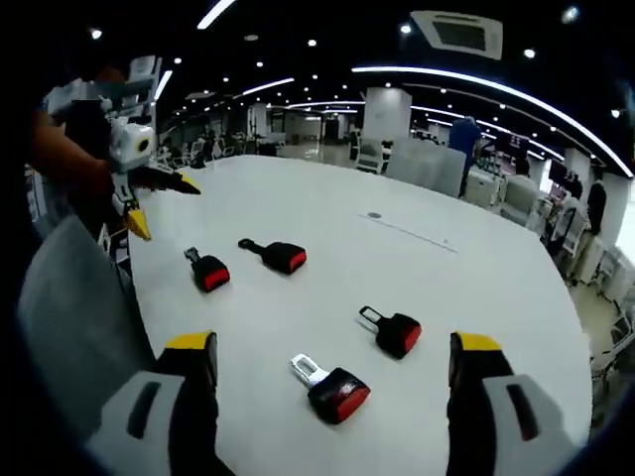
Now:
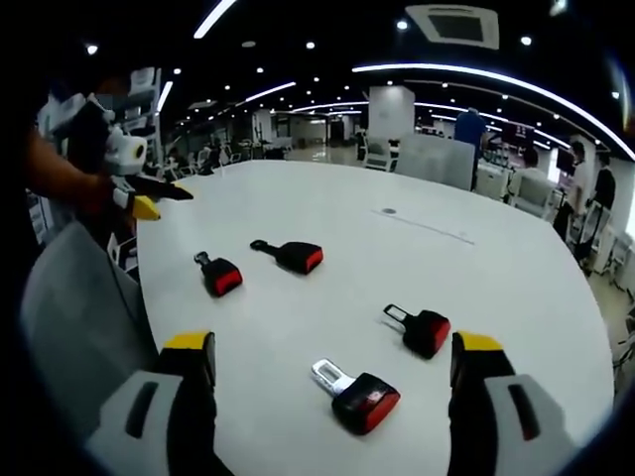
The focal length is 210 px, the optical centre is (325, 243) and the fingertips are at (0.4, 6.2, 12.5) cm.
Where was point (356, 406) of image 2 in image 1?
[329, 397]
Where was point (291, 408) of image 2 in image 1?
[269, 397]
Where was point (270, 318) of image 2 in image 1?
[254, 315]
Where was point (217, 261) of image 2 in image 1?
[206, 258]
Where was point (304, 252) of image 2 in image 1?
[288, 253]
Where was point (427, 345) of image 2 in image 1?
[398, 346]
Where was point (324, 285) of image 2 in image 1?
[306, 285]
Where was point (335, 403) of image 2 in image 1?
[311, 394]
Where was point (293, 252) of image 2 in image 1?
[278, 252]
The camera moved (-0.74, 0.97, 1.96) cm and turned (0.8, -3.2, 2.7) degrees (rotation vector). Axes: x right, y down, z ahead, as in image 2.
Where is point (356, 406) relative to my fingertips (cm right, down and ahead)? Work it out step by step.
In image 1: (329, 397)
Lens distortion: too large to triangulate
Estimated depth ≈ 13.1 cm
Right of the camera ≈ 2.5 cm
Down from the camera ≈ 13.1 cm
From the fingertips = (right, down, depth) − fingertips = (2.5, 13.1, 13.1) − (0.4, 6.2, 12.5) = (2.1, 6.9, 0.6) cm
Is that point where the fingertips would close? no
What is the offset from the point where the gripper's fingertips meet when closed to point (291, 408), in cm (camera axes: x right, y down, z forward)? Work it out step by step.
In image 1: (269, 397)
Lens distortion: too large to triangulate
Estimated depth ≈ 15.1 cm
Right of the camera ≈ -3.2 cm
Down from the camera ≈ 15.5 cm
From the fingertips = (right, down, depth) − fingertips = (-3.2, 15.5, 15.1) − (0.4, 6.2, 12.5) = (-3.6, 9.3, 2.6) cm
Is that point where the fingertips would close? no
